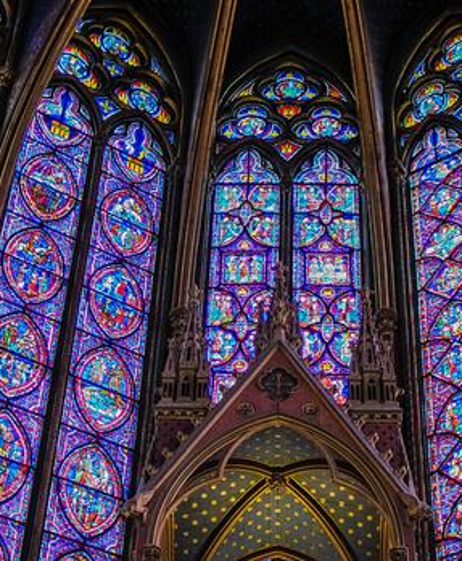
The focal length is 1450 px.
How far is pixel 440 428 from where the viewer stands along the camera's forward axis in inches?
559

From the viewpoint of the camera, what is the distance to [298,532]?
37.7 ft

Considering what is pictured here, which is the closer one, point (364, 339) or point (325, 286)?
point (364, 339)

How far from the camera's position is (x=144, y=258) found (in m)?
15.9

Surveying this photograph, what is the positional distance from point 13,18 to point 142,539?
313 inches

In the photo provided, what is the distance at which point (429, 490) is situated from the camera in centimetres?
1373

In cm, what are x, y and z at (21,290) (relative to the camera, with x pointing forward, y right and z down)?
(1467, -211, 11)

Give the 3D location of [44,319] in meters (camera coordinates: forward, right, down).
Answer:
(14.61, -1.88, 0.40)

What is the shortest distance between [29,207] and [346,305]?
139 inches

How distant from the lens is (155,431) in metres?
11.4

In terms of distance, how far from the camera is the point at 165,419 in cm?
1142

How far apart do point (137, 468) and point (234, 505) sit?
2828 millimetres

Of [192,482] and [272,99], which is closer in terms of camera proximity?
[192,482]

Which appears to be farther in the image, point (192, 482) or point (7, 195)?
point (7, 195)

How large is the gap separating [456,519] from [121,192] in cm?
548

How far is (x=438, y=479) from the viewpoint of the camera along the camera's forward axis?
13848mm

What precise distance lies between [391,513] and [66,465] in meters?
3.99

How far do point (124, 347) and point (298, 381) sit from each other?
13.0 ft

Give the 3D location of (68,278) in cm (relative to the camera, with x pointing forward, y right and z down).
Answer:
(1512, -169, -2)

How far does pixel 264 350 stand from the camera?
37.7 ft

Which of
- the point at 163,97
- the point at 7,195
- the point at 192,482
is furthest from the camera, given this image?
the point at 163,97

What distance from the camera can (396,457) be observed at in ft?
36.9

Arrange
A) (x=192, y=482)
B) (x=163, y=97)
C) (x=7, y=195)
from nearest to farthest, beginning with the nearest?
(x=192, y=482)
(x=7, y=195)
(x=163, y=97)
